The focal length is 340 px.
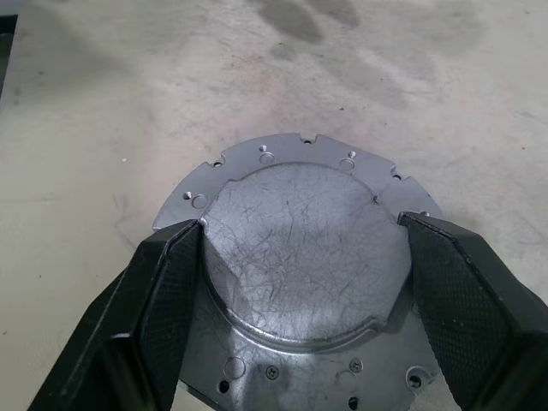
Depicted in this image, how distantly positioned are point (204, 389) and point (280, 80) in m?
0.166

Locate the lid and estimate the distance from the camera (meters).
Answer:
[300, 249], 0.095 meters

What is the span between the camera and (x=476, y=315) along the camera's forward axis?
0.215 feet

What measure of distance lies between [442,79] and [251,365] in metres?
0.194

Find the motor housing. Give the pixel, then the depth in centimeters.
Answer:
[282, 181], 10.5 centimeters

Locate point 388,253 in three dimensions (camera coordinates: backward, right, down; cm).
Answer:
(-9.4, 3.3, 1.3)

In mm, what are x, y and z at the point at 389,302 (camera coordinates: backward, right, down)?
(-88, 31, 25)

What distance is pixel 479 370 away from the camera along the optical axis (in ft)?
0.210

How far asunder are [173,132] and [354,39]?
13.2cm

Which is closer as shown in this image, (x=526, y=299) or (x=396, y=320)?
(x=526, y=299)

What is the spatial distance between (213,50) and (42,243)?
0.479 feet

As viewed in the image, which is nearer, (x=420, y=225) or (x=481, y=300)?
(x=481, y=300)

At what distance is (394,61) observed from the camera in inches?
8.15

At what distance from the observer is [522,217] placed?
15.2cm

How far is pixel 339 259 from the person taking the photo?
0.093m

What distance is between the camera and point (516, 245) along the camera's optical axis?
0.145 metres

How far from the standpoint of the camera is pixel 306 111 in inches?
7.28

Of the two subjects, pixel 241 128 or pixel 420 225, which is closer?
pixel 420 225

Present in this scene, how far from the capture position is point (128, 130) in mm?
177
